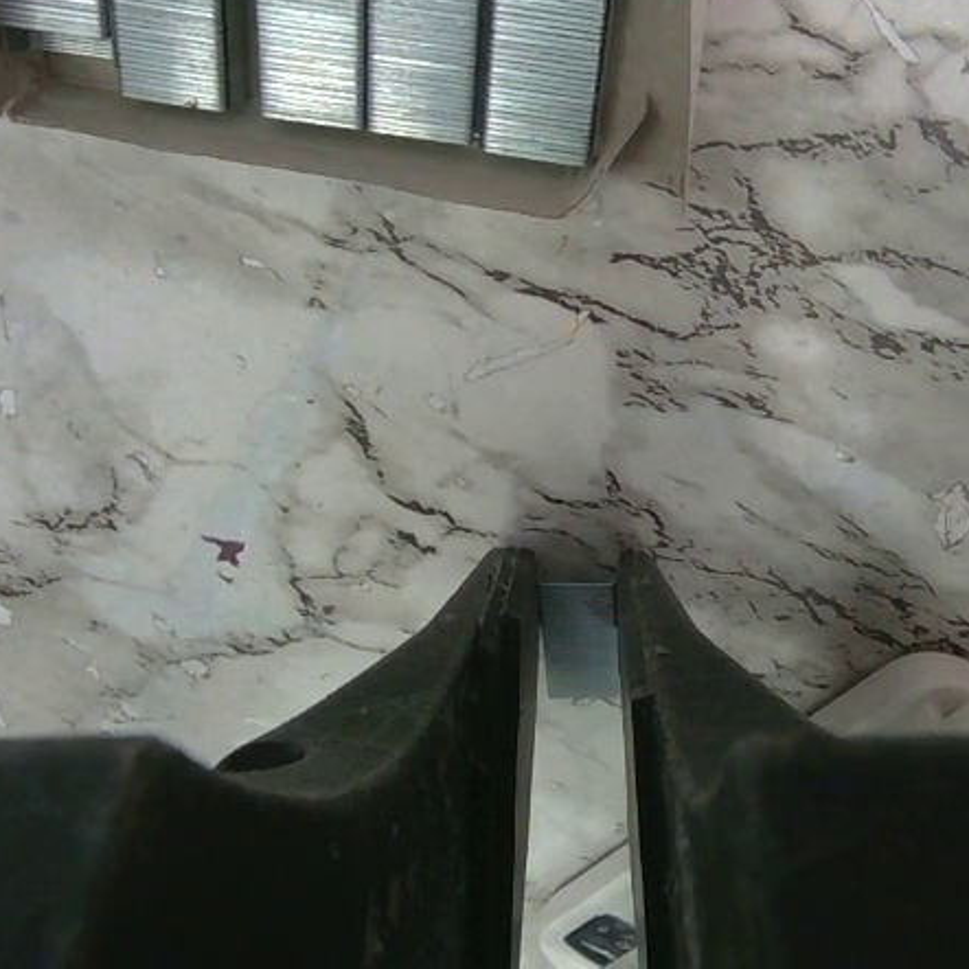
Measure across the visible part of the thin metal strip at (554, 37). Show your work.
Physical size ≈ 1.2 cm
Edge pixels: (492, 32), (601, 42)
Size in the image = √((601 − 492)² + (42 − 32)²) = 109 px
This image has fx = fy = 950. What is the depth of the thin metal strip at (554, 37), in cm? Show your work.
Distance = focal length × physical size / size in the image = 950 × 1.2 / 109 = 10.5 cm
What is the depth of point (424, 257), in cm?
12.6
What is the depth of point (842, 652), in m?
0.158
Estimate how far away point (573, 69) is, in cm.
10.7
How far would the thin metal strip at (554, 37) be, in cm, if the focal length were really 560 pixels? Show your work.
Distance = focal length × physical size / size in the image = 560 × 1.2 / 109 = 6.2 cm
